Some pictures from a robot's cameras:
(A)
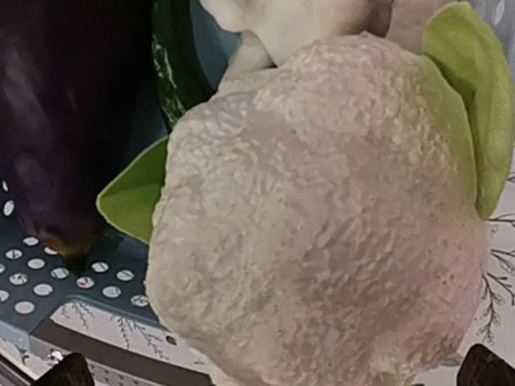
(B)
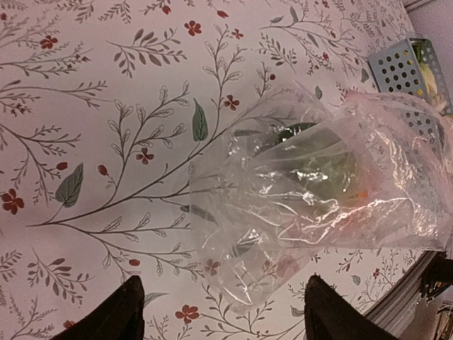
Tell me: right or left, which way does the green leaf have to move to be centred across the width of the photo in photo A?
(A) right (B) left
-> (B) left
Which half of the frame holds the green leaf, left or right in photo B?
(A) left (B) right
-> (A) left
